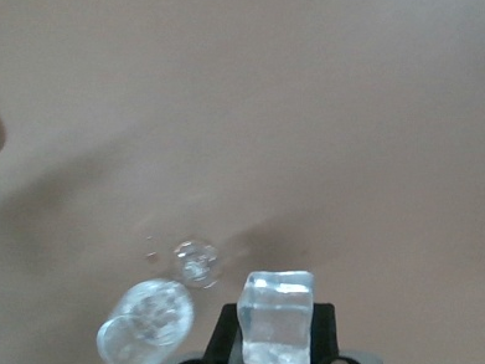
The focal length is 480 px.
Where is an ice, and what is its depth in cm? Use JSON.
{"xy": [274, 307], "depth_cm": 14.8}
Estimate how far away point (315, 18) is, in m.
0.57
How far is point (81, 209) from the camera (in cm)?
65.3
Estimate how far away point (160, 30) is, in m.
0.60
